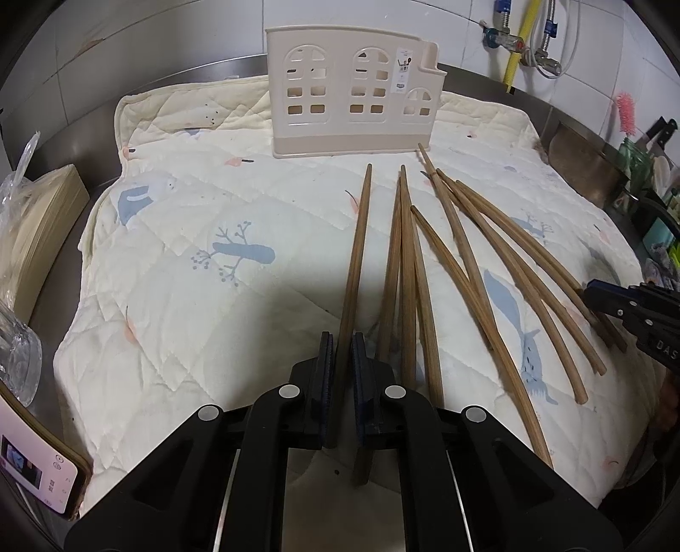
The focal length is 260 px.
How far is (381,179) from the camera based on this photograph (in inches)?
9.20

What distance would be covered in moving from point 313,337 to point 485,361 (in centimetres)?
9.7

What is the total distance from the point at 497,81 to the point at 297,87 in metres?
0.41

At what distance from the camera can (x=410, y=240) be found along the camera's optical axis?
17.7 centimetres

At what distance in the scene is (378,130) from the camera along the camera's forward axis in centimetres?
25.1

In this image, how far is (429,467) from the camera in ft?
0.15

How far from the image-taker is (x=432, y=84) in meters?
0.22

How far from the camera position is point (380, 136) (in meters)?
0.26

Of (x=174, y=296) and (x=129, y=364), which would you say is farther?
(x=174, y=296)

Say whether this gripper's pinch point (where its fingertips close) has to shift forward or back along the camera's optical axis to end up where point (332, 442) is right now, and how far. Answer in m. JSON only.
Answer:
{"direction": "back", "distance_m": 0.032}

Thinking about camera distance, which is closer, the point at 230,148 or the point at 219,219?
the point at 219,219

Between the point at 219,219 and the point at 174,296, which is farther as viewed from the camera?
the point at 219,219

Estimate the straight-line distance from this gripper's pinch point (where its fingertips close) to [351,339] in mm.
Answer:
5

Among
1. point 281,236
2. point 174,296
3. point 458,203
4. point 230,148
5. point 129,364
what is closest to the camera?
point 129,364

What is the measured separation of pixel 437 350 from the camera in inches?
5.08

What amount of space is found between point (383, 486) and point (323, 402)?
0.191 ft

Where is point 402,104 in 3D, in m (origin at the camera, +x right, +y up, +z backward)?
(0.064, 0.182, -0.233)

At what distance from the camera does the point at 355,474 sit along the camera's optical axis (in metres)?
0.09

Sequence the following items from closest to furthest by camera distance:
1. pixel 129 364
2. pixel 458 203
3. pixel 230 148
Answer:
pixel 129 364 < pixel 458 203 < pixel 230 148

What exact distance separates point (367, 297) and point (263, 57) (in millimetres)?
316

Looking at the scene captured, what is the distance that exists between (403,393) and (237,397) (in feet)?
0.26

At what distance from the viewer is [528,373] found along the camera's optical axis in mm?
119

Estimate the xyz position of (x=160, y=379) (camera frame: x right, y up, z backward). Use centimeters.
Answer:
(-9.7, -5.6, -10.6)

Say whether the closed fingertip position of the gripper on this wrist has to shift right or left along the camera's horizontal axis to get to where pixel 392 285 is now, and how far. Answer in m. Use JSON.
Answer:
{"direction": "right", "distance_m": 0.030}

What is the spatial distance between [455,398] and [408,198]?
0.16 metres

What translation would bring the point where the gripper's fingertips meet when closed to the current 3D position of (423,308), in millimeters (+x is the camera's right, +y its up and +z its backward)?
(46, 15, -13)

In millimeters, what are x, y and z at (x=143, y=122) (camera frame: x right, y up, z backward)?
(-252, 193, -216)
